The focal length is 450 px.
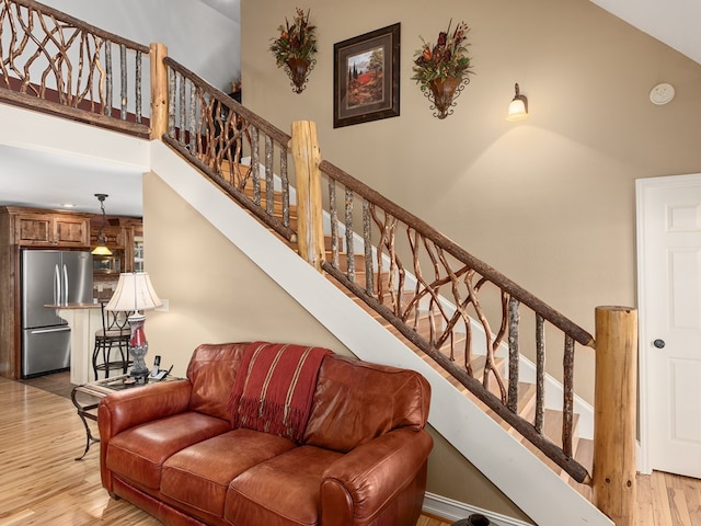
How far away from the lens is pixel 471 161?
3670 mm

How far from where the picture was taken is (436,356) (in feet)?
8.04

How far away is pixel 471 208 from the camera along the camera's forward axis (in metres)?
3.66

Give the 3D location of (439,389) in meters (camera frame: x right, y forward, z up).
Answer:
(0.49, 2.47, -0.70)

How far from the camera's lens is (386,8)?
13.5ft

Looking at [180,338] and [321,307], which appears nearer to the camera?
[321,307]

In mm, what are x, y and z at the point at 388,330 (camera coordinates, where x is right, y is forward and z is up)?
(223, 2635, -398)

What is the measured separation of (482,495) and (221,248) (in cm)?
238

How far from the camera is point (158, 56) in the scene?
3.82 metres

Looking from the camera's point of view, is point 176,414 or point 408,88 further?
point 408,88

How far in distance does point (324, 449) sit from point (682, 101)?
3.13m

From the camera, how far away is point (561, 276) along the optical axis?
3.28 meters

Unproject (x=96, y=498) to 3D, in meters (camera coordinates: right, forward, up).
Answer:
(-1.55, 2.74, -1.44)

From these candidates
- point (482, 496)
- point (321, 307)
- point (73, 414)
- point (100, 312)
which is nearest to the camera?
point (482, 496)

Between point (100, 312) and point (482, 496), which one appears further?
point (100, 312)

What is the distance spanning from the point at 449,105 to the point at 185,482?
3309mm

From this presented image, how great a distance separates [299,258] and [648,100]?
257cm

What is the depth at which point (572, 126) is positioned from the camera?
10.6 feet

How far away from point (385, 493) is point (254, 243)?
1854 mm

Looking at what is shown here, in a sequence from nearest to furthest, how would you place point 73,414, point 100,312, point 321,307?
point 321,307 → point 73,414 → point 100,312

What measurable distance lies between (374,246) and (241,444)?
2.26 m

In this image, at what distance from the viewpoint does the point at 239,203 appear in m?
3.29

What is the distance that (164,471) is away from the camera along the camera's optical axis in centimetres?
230
